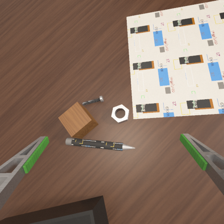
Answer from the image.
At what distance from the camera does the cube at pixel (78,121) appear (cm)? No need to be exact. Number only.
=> 20
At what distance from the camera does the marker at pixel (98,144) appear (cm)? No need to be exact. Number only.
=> 21
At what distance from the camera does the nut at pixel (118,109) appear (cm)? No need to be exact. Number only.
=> 23
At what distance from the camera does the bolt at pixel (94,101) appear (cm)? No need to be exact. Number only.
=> 24
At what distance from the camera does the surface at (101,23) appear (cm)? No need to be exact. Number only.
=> 29
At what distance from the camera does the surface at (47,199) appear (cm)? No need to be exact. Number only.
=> 22
